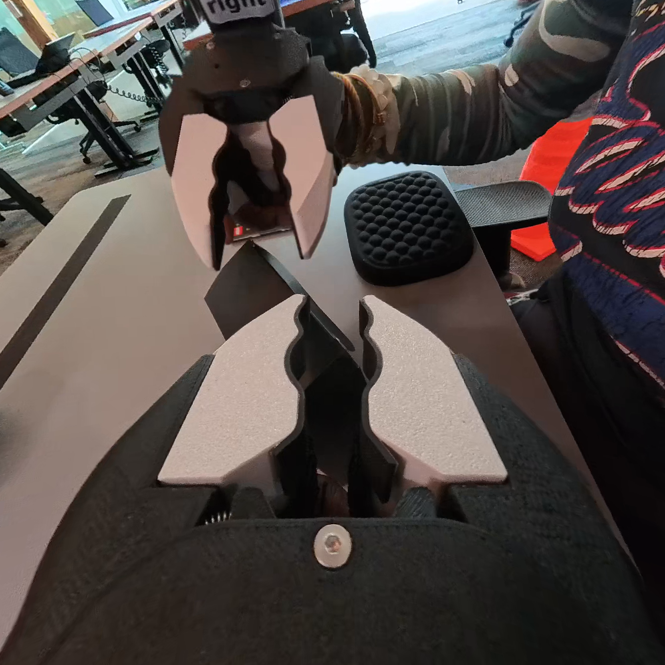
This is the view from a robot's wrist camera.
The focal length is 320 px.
| distance from camera to the grey table at (76, 314) | 443 mm |
| estimated depth of the spot at pixel (208, 5) | 172 mm |
| more distant of the spot at pixel (574, 317) / the spot at pixel (34, 224) | the spot at pixel (34, 224) |
| camera-nearest of the spot at pixel (383, 170) and the spot at pixel (116, 85) | the spot at pixel (383, 170) |
| the spot at pixel (95, 487) depth estimate | 63 mm |
| depth at the spot at pixel (616, 138) | 162 mm |
| line length the spot at pixel (95, 487) to the grey table at (76, 314) | 489 mm |
